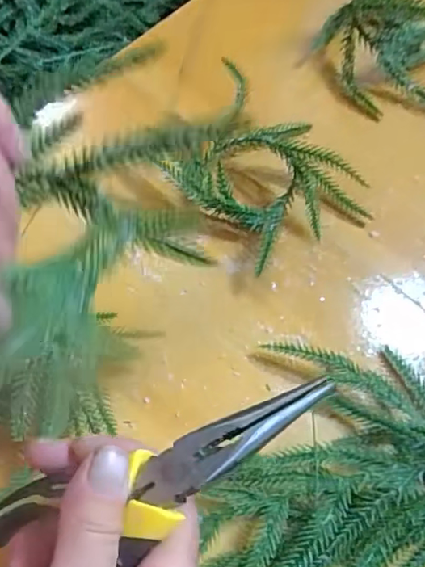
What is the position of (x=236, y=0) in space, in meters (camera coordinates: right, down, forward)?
(0.013, -0.212, 0.462)

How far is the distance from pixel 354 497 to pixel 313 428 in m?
0.050

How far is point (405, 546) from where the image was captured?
28.7 centimetres

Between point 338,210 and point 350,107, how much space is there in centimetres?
8.7

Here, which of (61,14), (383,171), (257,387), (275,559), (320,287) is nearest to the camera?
(275,559)

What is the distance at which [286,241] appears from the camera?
1.198ft

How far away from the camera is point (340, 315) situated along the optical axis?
0.351 m

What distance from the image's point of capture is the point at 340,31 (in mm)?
442

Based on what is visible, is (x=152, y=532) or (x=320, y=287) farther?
(x=320, y=287)

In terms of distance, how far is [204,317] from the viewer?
33.6cm

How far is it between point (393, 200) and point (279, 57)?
0.137 meters

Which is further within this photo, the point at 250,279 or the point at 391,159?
the point at 391,159

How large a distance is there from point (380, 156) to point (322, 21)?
0.115m

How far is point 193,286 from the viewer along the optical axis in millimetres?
345

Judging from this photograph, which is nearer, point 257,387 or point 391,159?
point 257,387

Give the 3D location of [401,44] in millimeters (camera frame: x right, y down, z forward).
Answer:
(124, -158, 430)

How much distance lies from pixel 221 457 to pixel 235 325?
0.530ft

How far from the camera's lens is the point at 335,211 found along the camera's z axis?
0.383 meters

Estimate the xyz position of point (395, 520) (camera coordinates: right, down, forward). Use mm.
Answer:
(90, 121, 281)

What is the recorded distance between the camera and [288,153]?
36.7cm

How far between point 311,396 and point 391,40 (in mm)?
328

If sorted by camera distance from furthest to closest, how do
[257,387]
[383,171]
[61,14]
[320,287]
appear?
[61,14]
[383,171]
[320,287]
[257,387]

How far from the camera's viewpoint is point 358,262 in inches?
14.66
